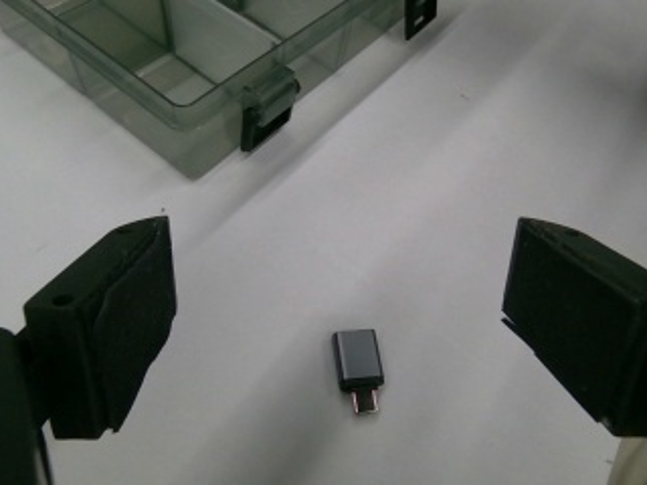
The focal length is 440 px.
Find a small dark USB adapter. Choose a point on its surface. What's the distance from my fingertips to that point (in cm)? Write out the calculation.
Where the fingertips would meet: pixel (353, 267), depth ≈ 11.2 cm
Small dark USB adapter: pixel (356, 346), depth ≈ 14.5 cm
Ahead = object depth - fingertip depth = 14.5 - 11.2 = 3.3 cm
Right of the fingertips ≈ 0.4 cm
Down from the fingertips ≈ 2.8 cm
Total distance = sqrt(ahead^2 + right^2 + down^2) = sqrt(3.3^2 + 0.4^2 + 2.8^2) = 4.3 cm
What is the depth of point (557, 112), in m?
0.230
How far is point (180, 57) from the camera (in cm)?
20.6
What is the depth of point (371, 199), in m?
0.184
